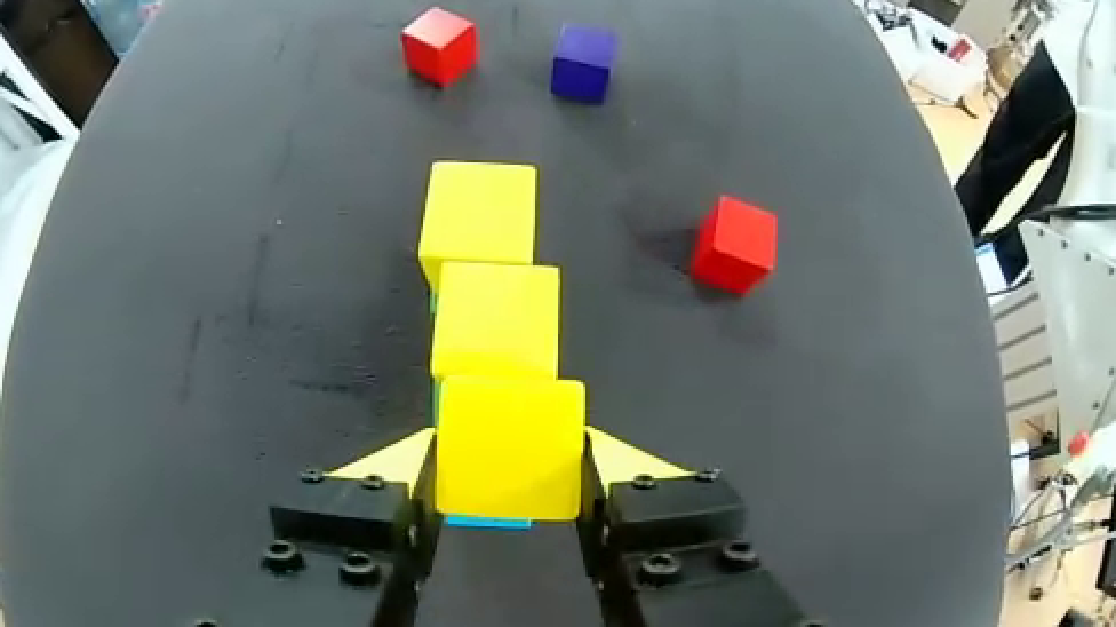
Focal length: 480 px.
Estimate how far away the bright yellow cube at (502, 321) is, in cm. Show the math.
Actual size ≈ 3.1 cm
Opposite edges: (435, 318), (558, 324)
Size in pixels = sqrt((558 - 435)^2 + (324 - 318)^2) = 123 px
Distance = focal length * actual size / size in pixels = 480 * 3.1 / 123 = 12.1 cm
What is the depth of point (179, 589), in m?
0.15
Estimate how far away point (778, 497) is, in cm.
17.5
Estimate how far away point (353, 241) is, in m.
0.23
